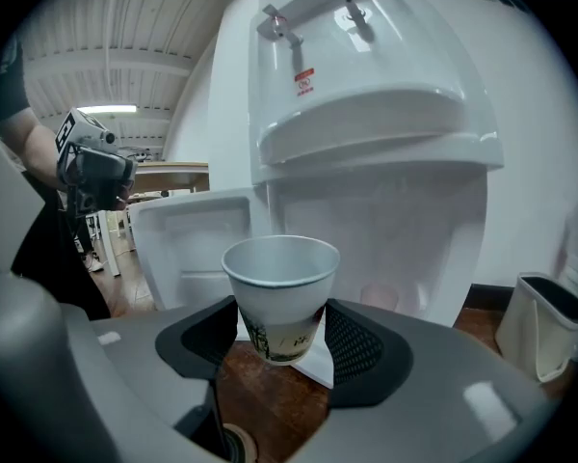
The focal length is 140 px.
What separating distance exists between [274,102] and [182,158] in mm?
2634

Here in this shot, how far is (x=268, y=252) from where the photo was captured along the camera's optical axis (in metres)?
0.106

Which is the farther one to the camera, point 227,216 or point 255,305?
point 227,216

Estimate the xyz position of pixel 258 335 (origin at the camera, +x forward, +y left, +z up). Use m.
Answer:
(0.075, 0.018, -0.062)

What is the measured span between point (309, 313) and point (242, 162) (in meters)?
0.617

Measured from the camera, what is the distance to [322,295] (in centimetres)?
7.0

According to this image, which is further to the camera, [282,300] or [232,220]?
[232,220]

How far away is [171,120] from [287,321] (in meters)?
4.566

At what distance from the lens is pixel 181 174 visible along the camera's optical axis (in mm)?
1020

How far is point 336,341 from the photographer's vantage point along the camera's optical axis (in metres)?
0.072

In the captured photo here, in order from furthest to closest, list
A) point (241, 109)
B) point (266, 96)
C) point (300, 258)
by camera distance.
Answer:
point (241, 109) > point (266, 96) > point (300, 258)

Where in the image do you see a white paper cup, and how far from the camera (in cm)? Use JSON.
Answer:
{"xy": [279, 296], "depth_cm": 6.0}

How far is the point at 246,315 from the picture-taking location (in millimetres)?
74

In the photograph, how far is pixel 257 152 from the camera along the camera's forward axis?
212mm

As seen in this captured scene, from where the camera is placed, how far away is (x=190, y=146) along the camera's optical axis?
1.593 m

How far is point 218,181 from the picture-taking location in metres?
0.719

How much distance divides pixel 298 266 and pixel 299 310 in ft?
0.131

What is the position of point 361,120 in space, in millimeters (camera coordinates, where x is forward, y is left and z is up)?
(95, -61, 91)
